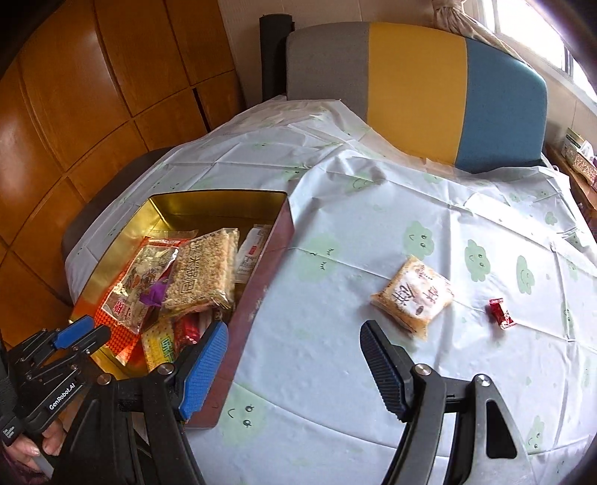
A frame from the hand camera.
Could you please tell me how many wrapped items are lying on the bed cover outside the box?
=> Two.
Quick sanity check: the spot near (x=418, y=86) more than 22 centimeters out from the camera? Write 1 for yes and 0 for no.
=> 1
Let me know the depth of the white cloth near (x=373, y=231).
=> Somewhere near 28.1 centimeters.
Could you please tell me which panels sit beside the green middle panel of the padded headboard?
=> The middle panel is yellow, between grey and blue.
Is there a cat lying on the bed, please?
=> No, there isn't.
